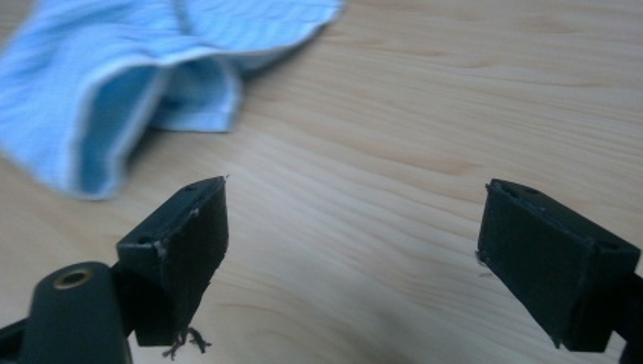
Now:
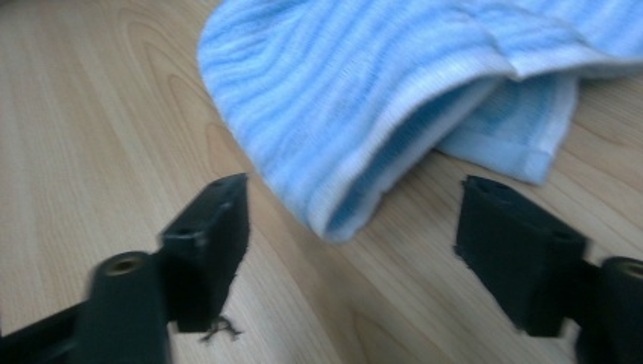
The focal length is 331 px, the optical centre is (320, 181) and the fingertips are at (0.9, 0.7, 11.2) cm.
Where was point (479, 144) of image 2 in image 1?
[190, 119]
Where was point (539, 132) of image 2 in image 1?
[221, 103]
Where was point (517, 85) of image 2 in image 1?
[203, 79]
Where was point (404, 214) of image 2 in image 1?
[147, 172]
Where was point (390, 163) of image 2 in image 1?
[120, 138]
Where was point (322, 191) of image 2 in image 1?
[58, 158]
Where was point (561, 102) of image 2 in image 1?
[224, 82]
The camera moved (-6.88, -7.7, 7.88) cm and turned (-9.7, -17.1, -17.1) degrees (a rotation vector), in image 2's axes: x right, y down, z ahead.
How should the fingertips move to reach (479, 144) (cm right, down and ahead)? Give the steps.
In image 1: (190, 119)
Lens distortion: small
Corrected for the turn = (190, 119) rotated by (9.7, 17.1, 17.1) degrees = (321, 43)
Parallax in x = 321 − 479 = -158 px
Pixels from centre = 321 − 320 = 1 px
Depth = (focal length × move right − pixels from centre × move ahead) / parallax = (331 × (-6.88) − 1 × 7.88) / (-158) = (-2277.28 − 7.88) / (-158) = -2285.16 / (-158) = 14.5 cm
Right of the camera = (x − centre x) × depth / focal length = (479 − 320) × 14.5 / 331 = 7.0 cm
Down from the camera = (y − centre y) × depth / focal length = (144 − 181) × 14.5 / 331 = -1.6 cm
Offset = (right, down, depth) − fingertips = (7.0, -1.6, 14.5) − (0.9, 0.7, 11.2) = (6.1, -2.3, 3.3) cm
Between the fingers? no
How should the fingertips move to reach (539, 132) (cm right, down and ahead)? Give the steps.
In image 1: (221, 103)
Lens distortion: small
Corrected for the turn = (221, 103) rotated by (9.7, 17.1, 17.1) degrees = (355, 33)
Parallax in x = 355 − 539 = -184 px
Pixels from centre = 355 − 320 = 35 px
Depth = (focal length × move right − pixels from centre × move ahead) / parallax = (331 × (-6.88) − 35 × 7.88) / (-184) = (-2277.28 − 275.8) / (-184) = -2553.08 / (-184) = 13.9 cm
Right of the camera = (x − centre x) × depth / focal length = (539 − 320) × 13.9 / 331 = 9.2 cm
Down from the camera = (y − centre y) × depth / focal length = (132 − 181) × 13.9 / 331 = -2.1 cm
Offset = (right, down, depth) − fingertips = (9.2, -2.1, 13.9) − (0.9, 0.7, 11.2) = (8.3, -2.8, 2.7) cm
Between the fingers? no
